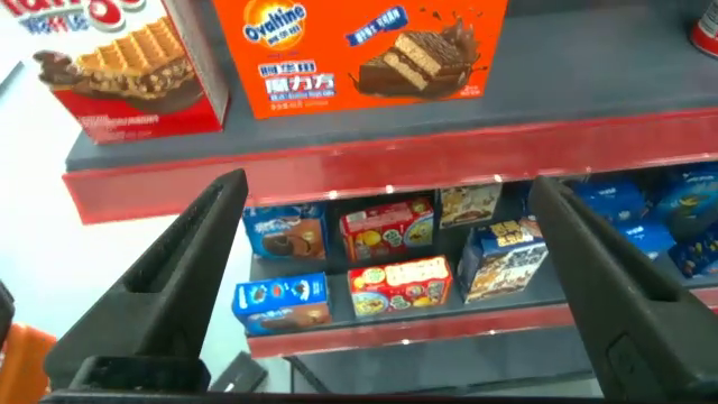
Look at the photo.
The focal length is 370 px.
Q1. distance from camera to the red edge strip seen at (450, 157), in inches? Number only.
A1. 11.7

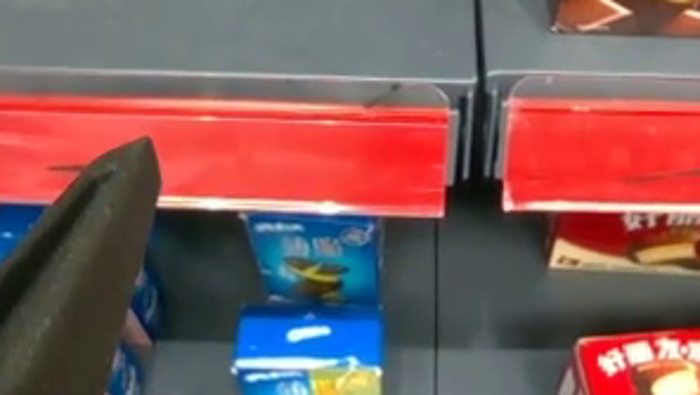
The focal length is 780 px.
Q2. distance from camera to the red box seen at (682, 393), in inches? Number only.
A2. 20.0

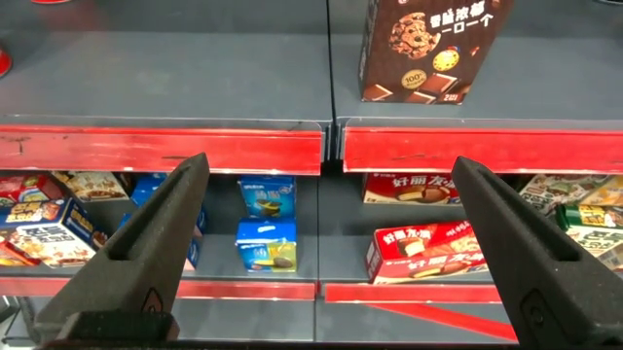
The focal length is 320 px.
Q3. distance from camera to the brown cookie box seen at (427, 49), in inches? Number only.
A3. 9.5

